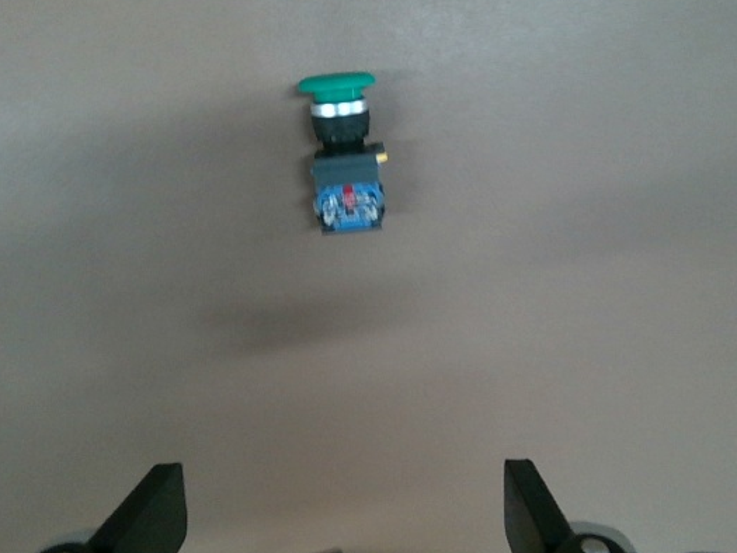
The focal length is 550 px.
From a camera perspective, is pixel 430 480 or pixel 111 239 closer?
pixel 111 239

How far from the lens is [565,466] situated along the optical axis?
37.0 centimetres

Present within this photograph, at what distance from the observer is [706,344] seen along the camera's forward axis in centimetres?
33.7

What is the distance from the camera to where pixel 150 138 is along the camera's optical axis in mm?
294

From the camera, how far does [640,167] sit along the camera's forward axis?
0.30 metres

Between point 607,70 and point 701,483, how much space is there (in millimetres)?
293

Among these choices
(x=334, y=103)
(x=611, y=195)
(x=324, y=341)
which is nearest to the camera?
(x=334, y=103)

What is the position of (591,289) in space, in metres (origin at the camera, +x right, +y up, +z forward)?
(0.135, -0.008, 0.324)

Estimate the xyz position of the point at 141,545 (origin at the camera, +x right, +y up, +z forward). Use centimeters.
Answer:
(-5.1, -6.1, 12.3)

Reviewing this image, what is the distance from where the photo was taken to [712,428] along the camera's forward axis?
0.36 m

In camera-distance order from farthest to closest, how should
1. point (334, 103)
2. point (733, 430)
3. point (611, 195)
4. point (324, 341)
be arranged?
1. point (733, 430)
2. point (324, 341)
3. point (611, 195)
4. point (334, 103)

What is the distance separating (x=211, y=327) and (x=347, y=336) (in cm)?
8.3

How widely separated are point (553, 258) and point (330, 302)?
0.14 m

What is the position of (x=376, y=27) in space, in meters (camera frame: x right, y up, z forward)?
(0.004, 0.127, 0.275)

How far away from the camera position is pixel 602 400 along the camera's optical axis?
0.35m

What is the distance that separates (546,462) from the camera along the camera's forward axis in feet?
1.21

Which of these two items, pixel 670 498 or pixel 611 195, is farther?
pixel 670 498

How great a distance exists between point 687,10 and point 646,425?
0.831ft

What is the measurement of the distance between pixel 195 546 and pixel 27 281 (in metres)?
0.22

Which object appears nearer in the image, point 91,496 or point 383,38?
point 383,38

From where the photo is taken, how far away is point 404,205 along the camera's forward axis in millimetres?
307

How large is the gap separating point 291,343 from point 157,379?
0.09 m

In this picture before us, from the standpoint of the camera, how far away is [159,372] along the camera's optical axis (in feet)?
1.13
